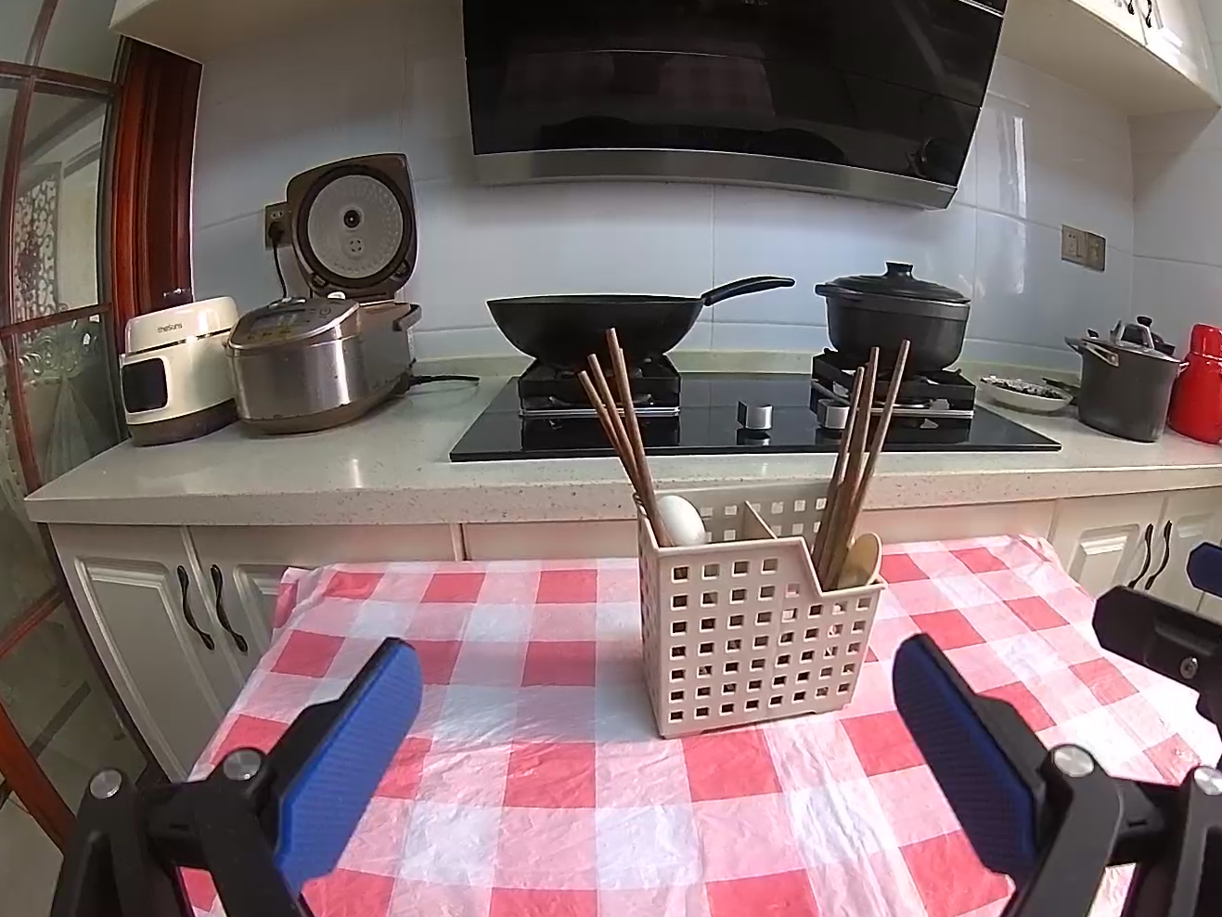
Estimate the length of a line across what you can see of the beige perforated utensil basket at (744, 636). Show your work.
True size ≈ 16.0 cm
Opposite edges: (757, 488), (768, 720)
Size in pixels = √((768 − 757)² + (720 − 488)²) = 232 px
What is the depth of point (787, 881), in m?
0.25
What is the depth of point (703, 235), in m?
1.03
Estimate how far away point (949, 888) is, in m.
0.23
